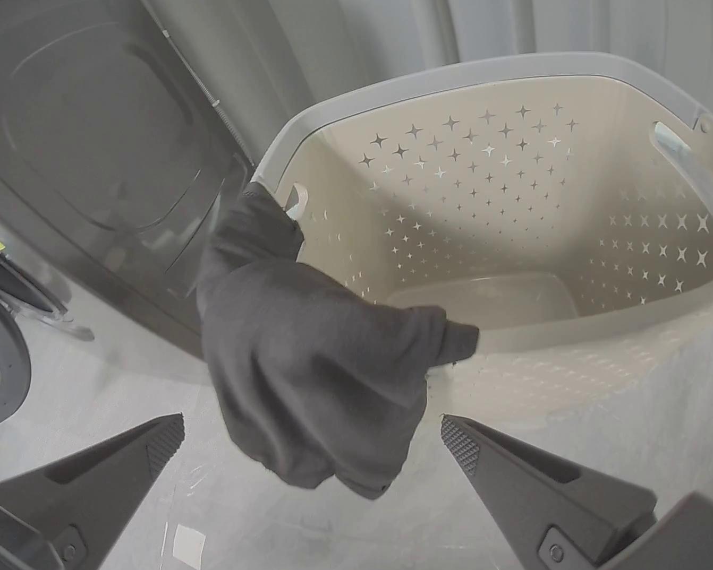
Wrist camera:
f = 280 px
Operator: the depth at the spot at pixel [551, 282], in cm?
Robot: Measured from the camera, the spot at pixel [551, 282] is 43.1 centimetres away.
Operator: Find the distance between the spot at pixel [457, 295] and the camera. Give it in cm.
Robot: The camera sees the spot at pixel [457, 295] at a depth of 47.8 centimetres.
Operator: Distance of the spot at pixel [254, 284] from camera < 5 centimetres?
Robot: No.
